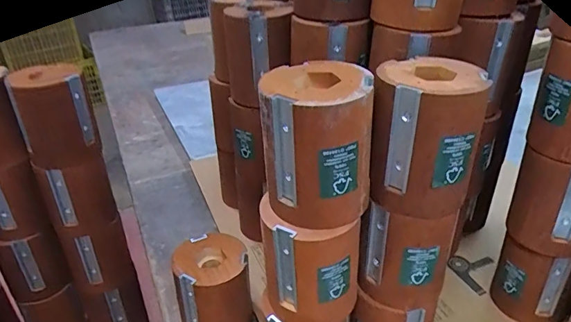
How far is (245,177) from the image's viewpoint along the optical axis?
56.7cm

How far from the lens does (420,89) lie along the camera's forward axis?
0.29 m

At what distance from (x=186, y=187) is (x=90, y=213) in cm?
18.8

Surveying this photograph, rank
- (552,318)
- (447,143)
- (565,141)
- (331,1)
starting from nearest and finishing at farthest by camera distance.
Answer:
(447,143)
(565,141)
(331,1)
(552,318)

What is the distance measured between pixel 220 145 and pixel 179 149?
0.30 metres

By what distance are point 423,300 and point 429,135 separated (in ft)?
0.52

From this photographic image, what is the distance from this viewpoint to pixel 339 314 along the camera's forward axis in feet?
1.18

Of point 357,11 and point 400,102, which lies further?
point 357,11

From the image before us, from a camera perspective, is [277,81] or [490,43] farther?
[490,43]

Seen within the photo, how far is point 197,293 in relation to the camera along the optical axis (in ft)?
1.39

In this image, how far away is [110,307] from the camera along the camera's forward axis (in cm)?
62.5

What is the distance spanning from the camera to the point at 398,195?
0.33m

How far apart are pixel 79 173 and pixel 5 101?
0.11 m

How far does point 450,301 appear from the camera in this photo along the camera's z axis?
1.647 feet

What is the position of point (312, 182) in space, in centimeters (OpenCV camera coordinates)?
(1.9, 1.5, 30.1)

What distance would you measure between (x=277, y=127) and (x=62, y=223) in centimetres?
36.3

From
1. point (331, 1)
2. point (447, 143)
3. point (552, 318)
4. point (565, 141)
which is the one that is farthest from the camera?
point (552, 318)

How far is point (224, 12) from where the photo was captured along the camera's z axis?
1.699 feet

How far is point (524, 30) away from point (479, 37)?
9.0 cm

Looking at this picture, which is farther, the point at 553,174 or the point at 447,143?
the point at 553,174

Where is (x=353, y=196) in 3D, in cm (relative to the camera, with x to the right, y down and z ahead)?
(4.9, 2.5, 31.6)

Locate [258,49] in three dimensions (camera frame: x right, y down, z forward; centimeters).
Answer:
(-2.9, -12.2, 48.1)

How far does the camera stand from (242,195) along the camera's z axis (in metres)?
0.60
